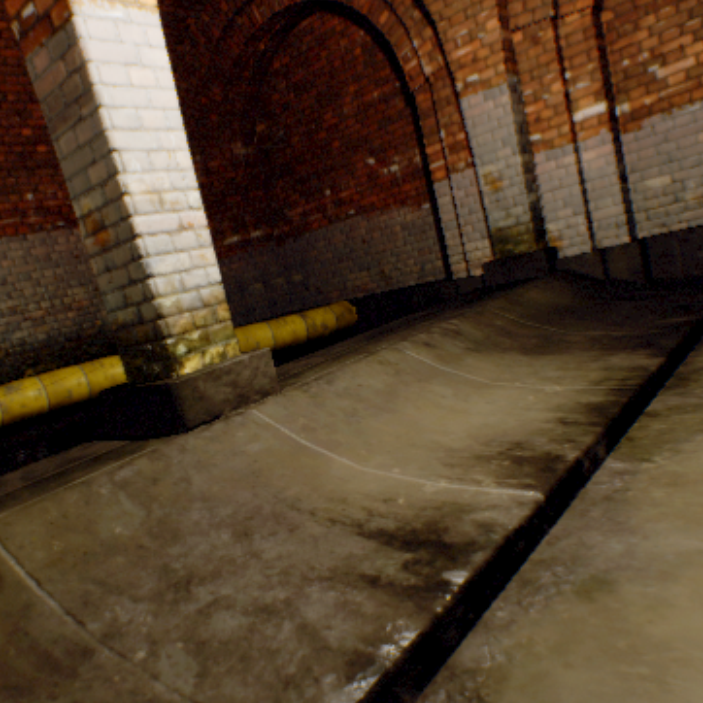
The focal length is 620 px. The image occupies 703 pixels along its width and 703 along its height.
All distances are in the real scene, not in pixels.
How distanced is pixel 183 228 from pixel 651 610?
2.34 m

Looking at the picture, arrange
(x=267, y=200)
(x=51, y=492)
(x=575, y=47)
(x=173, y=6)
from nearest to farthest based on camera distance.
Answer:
(x=51, y=492), (x=575, y=47), (x=173, y=6), (x=267, y=200)

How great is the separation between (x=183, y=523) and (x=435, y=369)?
195cm

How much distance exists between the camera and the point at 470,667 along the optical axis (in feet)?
4.96

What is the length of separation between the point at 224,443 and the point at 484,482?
1.04m

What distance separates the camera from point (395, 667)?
54.4 inches

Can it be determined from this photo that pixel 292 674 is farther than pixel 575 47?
No

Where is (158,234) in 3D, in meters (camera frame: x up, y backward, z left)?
(0.53, -2.76, 0.89)

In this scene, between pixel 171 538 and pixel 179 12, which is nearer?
pixel 171 538

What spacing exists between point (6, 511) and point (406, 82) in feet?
23.0

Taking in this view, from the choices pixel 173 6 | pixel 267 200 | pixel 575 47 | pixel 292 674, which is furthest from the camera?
pixel 267 200

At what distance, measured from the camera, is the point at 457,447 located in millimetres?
2666

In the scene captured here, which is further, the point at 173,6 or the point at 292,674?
the point at 173,6

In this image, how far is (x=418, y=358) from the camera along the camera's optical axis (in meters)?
3.73

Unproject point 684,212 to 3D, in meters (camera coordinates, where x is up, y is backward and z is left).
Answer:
(1.25, -6.16, -2.99)

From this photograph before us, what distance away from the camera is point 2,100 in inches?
268

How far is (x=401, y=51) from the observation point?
6985 millimetres

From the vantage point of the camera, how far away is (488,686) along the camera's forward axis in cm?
143

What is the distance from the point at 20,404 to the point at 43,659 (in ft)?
16.6

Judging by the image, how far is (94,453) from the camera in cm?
266

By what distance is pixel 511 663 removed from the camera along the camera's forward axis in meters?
1.50

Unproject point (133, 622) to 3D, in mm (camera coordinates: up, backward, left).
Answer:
(-753, -1626, 608)

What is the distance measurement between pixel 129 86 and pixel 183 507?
1866 mm
